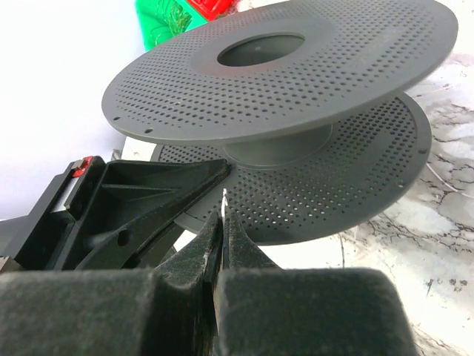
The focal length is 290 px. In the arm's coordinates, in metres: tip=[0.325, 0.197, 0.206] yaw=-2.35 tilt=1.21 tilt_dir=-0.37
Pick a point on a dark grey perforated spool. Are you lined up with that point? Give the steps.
Dark grey perforated spool: at (364, 50)
Going straight down, the gripper lands at: (253, 218)
Error right in the picture ≈ 0.067 m
Error up in the picture ≈ 0.073 m
Picture right, in the arm's axes = (cos(yaw), sin(yaw)) = (cos(-2.35), sin(-2.35)) = (-0.703, -0.711)
Picture up, in the arm's axes = (-sin(yaw), cos(yaw)) = (0.711, -0.703)
Move = error right · picture right + error up · picture up = 0.067 · (-0.703, -0.711) + 0.073 · (0.711, -0.703) = (0.005, -0.099) m
Target = tip + move = (0.325, 0.197) + (0.005, -0.099) = (0.330, 0.098) m
Length of the move = √(0.005² + (-0.099)²) = 0.099 m
Lined up (within 0.02 m)? 0.099 ≥ 0.02, so no
